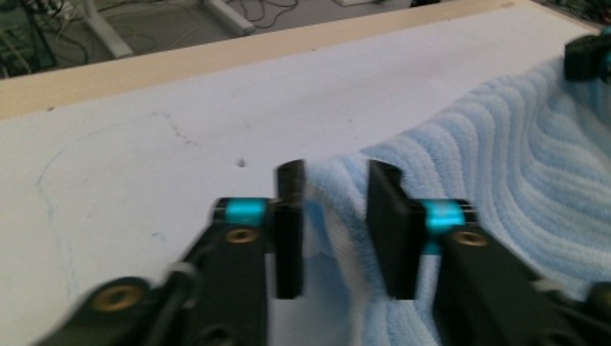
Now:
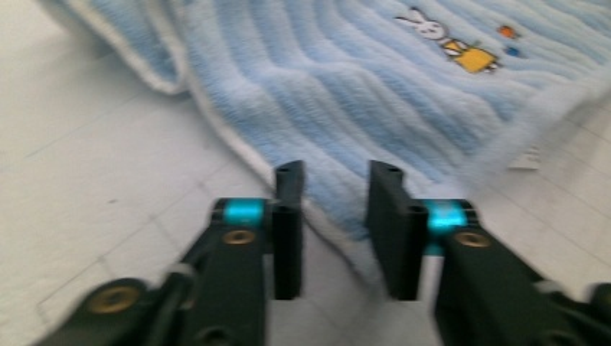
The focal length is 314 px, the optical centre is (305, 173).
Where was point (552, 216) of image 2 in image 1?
out of view
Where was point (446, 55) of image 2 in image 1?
out of view
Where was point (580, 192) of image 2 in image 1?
out of view
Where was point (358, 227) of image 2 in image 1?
moved
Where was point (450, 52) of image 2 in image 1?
out of view
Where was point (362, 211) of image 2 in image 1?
moved
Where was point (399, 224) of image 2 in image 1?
on the gripper
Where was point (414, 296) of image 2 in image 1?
on the gripper
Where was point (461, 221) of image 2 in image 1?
on the gripper
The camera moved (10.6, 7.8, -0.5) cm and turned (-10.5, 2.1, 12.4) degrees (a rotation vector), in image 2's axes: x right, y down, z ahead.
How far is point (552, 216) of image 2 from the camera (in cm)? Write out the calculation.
Match in image 1: out of view, so can't triangulate
Depth by eye ≈ 11.7 cm
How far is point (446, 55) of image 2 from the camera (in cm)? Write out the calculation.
Match in image 1: out of view, so can't triangulate
Depth by eye ≈ 16.1 cm
